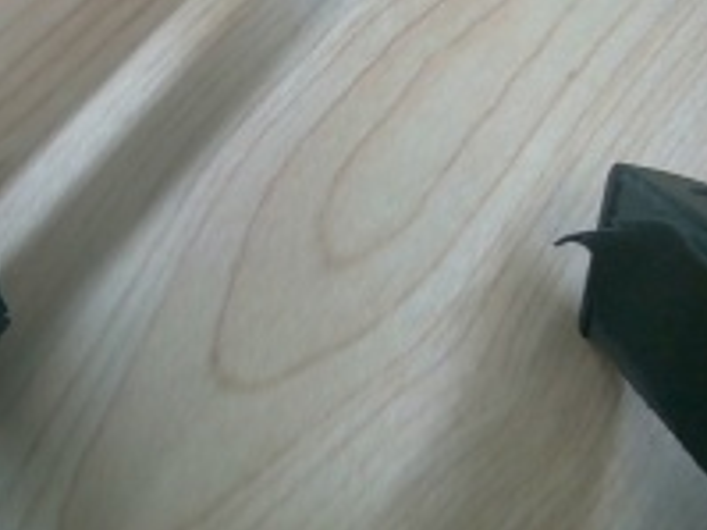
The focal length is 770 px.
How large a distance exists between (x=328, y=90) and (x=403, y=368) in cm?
4.2

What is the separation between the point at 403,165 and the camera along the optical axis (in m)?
0.11

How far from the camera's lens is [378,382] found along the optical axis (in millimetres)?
103

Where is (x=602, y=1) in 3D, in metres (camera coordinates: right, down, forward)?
(0.039, -0.042, 0.126)

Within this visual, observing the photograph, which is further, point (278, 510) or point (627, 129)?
point (627, 129)

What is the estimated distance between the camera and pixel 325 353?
0.338 feet

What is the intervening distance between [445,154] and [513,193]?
0.036 ft

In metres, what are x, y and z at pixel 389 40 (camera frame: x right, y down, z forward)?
(0.005, -0.034, 0.119)

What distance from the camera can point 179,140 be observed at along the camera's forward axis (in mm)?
109

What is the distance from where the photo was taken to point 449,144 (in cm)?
11.5

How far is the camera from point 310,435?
100 mm

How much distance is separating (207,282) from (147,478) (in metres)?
0.03

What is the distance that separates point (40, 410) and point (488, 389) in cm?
5.8

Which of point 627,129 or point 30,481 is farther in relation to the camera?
point 627,129

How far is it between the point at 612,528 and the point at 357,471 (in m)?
0.03

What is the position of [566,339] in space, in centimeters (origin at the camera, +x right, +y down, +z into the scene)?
(2.8, 1.0, 10.9)

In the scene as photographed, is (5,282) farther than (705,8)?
No

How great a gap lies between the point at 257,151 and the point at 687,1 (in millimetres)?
73

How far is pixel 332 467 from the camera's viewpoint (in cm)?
9.9

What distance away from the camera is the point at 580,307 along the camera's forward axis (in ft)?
0.36

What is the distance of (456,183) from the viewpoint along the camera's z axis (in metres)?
0.11
